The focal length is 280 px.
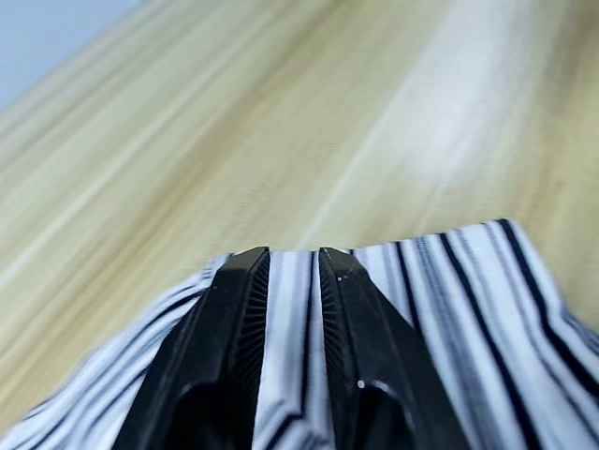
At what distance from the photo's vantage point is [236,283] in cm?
6.9

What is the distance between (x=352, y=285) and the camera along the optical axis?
0.221ft

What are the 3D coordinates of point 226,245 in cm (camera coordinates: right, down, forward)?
(-4.7, 0.3, 17.6)

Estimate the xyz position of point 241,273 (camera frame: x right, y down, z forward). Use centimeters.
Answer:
(-1.5, 0.8, 7.2)

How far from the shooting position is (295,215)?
17.3 cm

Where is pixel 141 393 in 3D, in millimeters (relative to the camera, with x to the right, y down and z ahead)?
(-31, 29, 54)

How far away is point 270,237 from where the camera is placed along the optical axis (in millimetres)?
168

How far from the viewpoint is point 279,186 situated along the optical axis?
190 mm

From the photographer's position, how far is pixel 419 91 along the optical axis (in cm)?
19.7

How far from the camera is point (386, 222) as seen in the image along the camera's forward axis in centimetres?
15.1

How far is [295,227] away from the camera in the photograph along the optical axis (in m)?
0.168

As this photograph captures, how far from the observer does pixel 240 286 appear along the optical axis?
68 millimetres
